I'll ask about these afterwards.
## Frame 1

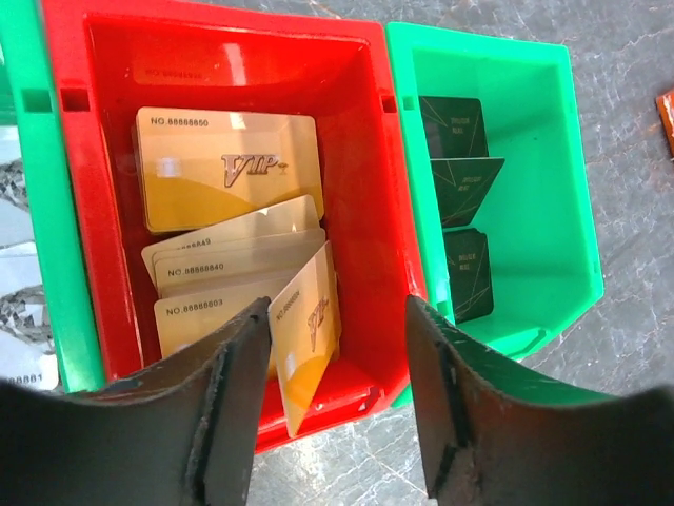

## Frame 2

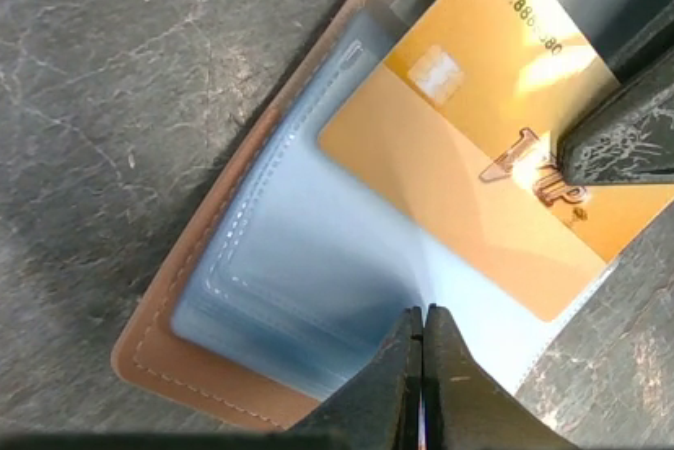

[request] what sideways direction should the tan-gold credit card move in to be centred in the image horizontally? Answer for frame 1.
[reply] right
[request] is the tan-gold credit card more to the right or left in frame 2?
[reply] right
